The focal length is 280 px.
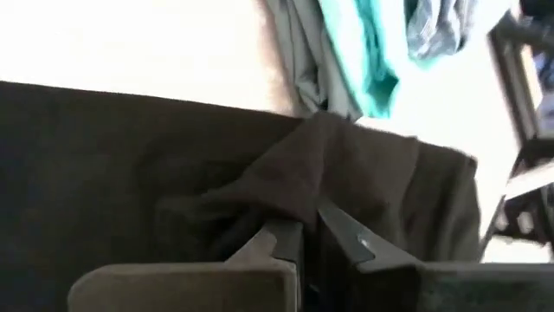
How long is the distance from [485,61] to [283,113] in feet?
1.353

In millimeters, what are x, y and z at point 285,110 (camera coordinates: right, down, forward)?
(4, -36, 211)

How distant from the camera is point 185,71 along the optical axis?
0.170m

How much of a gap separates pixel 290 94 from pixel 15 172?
16.4 cm

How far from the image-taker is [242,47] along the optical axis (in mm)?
193

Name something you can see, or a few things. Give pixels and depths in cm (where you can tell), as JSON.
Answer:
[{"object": "cloth", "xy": [299, 177]}, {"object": "black garment", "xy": [305, 195], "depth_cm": 10.2}]

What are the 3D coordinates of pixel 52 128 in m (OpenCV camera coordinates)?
(-0.106, -0.014, 0.129)

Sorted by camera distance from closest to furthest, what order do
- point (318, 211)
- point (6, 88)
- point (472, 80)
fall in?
point (318, 211)
point (6, 88)
point (472, 80)

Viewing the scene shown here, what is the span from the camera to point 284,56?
0.207 metres

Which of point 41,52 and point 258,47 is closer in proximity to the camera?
point 41,52

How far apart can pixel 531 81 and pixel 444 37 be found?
0.501 meters

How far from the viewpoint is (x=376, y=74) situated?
0.179 meters

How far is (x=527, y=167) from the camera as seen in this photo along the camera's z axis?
0.505 meters

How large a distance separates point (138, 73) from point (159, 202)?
72mm

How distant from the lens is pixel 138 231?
144 millimetres

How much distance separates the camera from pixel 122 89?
15.0 cm

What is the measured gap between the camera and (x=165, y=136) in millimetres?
155
